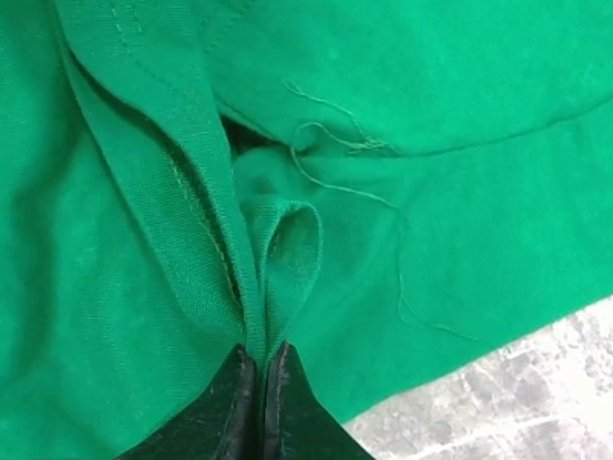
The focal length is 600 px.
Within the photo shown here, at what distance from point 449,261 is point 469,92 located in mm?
59

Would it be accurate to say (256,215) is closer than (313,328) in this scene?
Yes

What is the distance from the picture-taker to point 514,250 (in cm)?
23.2

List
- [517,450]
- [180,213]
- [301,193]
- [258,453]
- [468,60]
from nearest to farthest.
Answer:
[258,453]
[180,213]
[301,193]
[468,60]
[517,450]

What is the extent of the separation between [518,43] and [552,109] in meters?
0.028

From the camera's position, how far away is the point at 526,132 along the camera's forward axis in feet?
0.749

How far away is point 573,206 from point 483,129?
5.5 centimetres

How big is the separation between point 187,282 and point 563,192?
0.507 feet

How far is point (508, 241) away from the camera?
0.757ft

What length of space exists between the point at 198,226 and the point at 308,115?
0.168 ft

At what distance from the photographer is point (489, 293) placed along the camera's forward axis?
23.0 cm

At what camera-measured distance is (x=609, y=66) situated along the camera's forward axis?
23.4 centimetres

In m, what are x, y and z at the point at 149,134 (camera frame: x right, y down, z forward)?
(-0.042, -0.025, 0.162)

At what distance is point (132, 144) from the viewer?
16.2 centimetres

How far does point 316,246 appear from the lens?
6.97 inches

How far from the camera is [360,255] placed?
0.198 m

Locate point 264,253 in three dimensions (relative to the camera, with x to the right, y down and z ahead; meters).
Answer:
(-0.011, 0.006, 0.159)

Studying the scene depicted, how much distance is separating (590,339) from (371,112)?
14.3 cm

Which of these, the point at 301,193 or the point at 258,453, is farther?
the point at 301,193

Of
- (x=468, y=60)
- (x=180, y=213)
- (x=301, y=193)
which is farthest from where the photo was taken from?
(x=468, y=60)

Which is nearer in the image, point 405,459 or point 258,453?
point 258,453

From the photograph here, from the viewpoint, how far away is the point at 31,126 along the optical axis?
164 mm

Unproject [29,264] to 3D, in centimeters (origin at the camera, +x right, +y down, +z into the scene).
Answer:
(-7.9, 1.0, 16.9)
